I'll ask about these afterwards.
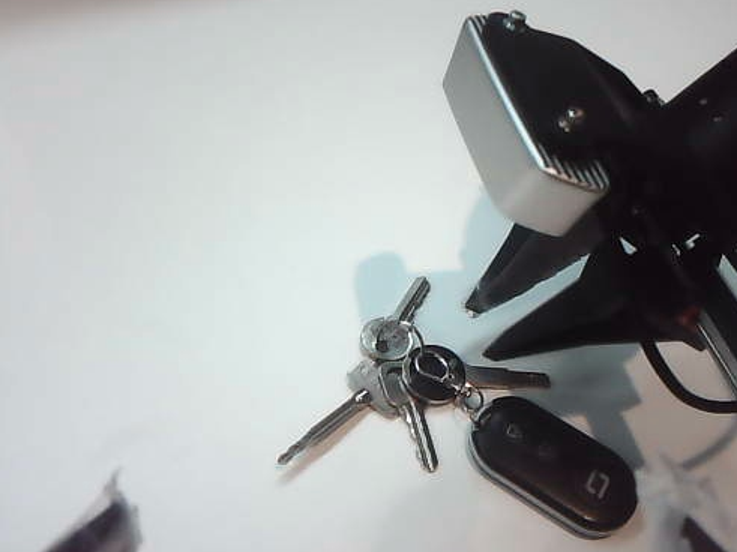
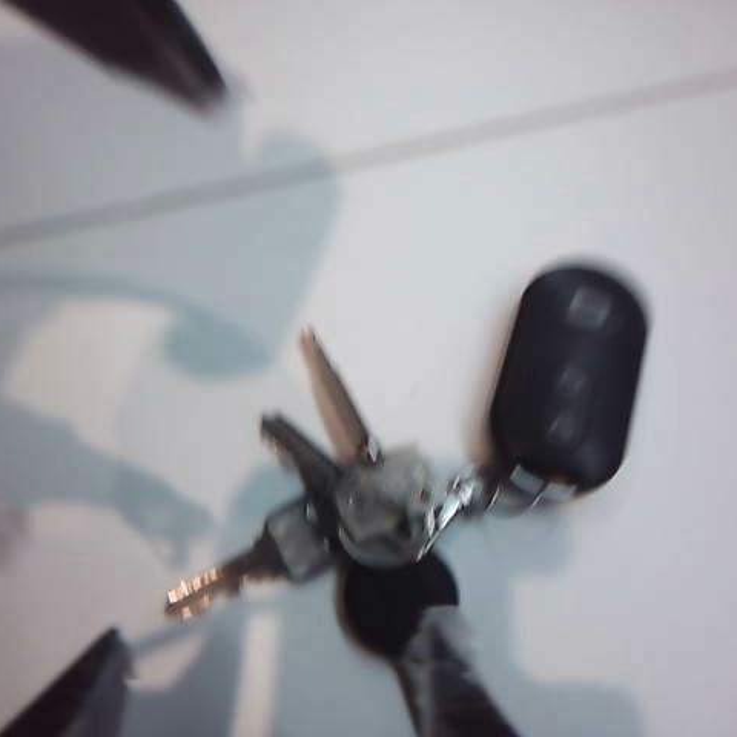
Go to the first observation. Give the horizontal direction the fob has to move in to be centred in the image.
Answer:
left
